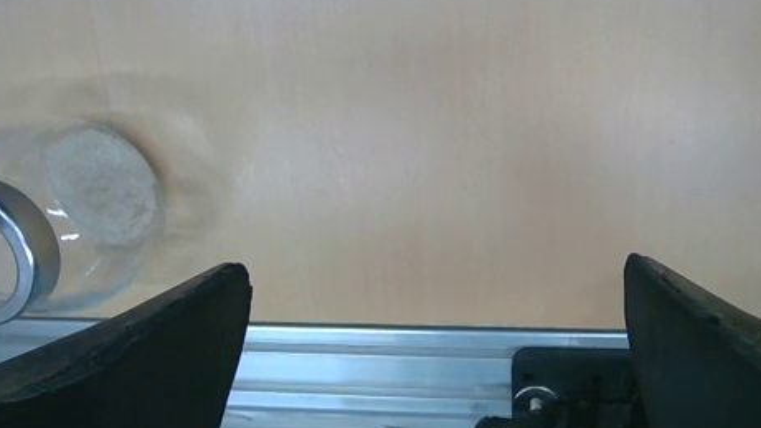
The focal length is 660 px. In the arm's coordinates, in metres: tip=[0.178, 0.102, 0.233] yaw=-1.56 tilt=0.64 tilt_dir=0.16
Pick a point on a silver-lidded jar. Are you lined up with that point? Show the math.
Silver-lidded jar: at (45, 220)
Going straight down, the gripper lands at: (493, 132)
Gap right in the image ≈ -0.199 m
Gap up in the image ≈ -0.026 m
Image right, in the arm's axes = (cos(yaw), sin(yaw)) = (cos(-1.56), sin(-1.56)) = (0.011, -1.000)
Image up, in the arm's axes = (-sin(yaw), cos(yaw)) = (1.000, 0.011)
Move = gap right × image right + gap up × image up = -0.199 × (0.011, -1.000) + (-0.026) × (1.000, 0.011) = (-0.028, 0.199) m
Goal = tip + move = (0.178, 0.102) + (-0.028, 0.199) = (0.150, 0.301) m
Length of the move = √((-0.028)² + 0.199²) = 0.201 m
Lined up (within 0.02 m)? 0.201 ≥ 0.02, so no
